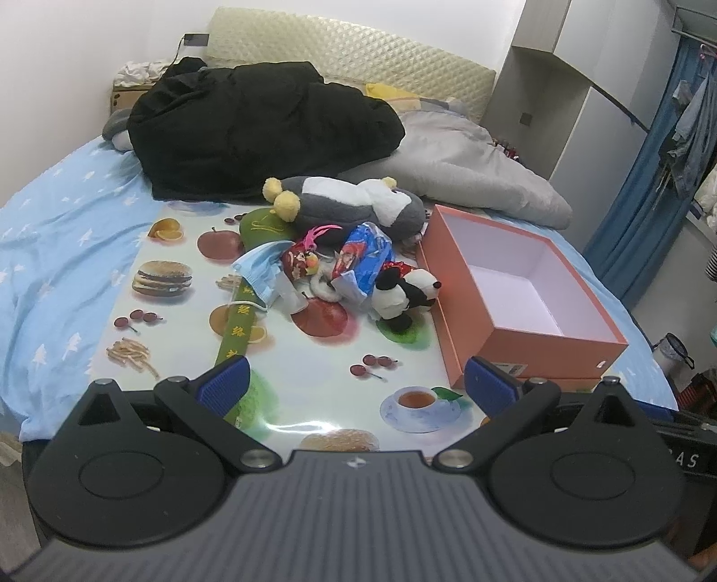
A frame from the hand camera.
Query: In terms of depth, which comes first from the camera: the spot at pixel (x=108, y=265) or the spot at pixel (x=241, y=419)?
Result: The spot at pixel (x=241, y=419).
Query: Find which of the spot at pixel (x=125, y=451) and the spot at pixel (x=95, y=360) lies farther from the camera.
Result: The spot at pixel (x=95, y=360).
Query: How far into the scene is the spot at pixel (x=434, y=306), counting from the camera?
Result: 55.3 cm.
Query: How far is the spot at pixel (x=192, y=147) from me, looking through this camera?
Result: 60.1 cm.
Query: How much distance lies between the spot at pixel (x=241, y=419) and the spot at pixel (x=434, y=306), point to point?
Result: 35.5 cm.
Query: What's the depth of the spot at pixel (x=570, y=33) in this frame?
Result: 119.7 cm.
